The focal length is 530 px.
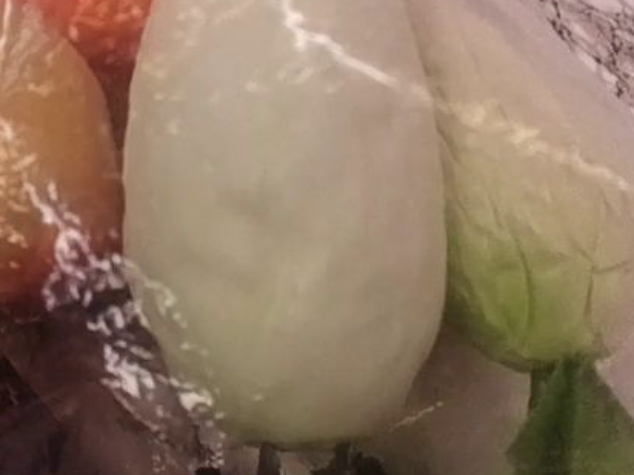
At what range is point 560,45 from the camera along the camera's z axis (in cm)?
18.1

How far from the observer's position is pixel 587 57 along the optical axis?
0.584 ft

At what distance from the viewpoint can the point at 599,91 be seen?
16.7 centimetres

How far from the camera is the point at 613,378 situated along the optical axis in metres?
0.11

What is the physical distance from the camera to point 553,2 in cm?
19.9

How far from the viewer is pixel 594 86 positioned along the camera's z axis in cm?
16.9
